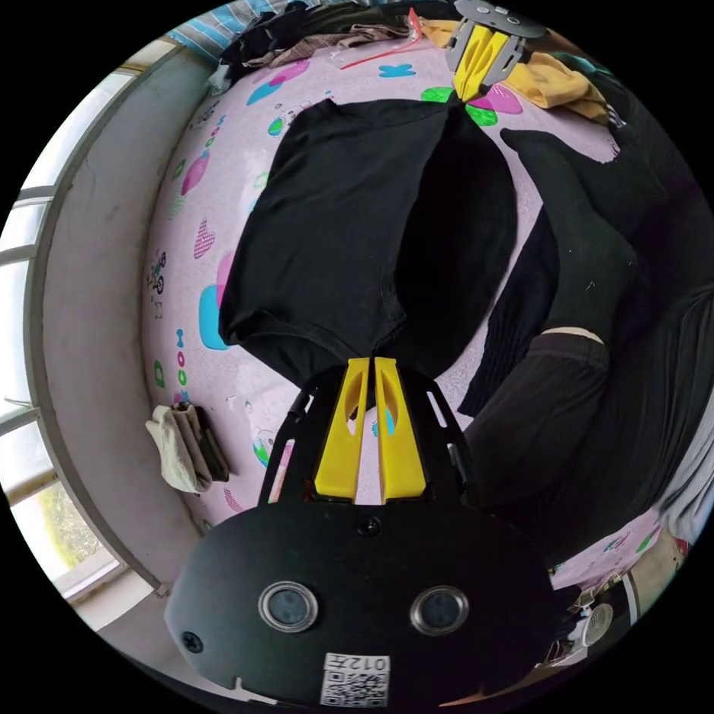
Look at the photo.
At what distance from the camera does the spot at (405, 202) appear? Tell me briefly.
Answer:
About 22.0 centimeters from the camera.
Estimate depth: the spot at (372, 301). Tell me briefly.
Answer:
It's about 25.2 centimeters away.
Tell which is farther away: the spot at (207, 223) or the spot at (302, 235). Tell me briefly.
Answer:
The spot at (207, 223) is further.
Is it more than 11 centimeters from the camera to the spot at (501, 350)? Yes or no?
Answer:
yes
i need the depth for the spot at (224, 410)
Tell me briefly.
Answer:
38.1 centimeters from the camera.
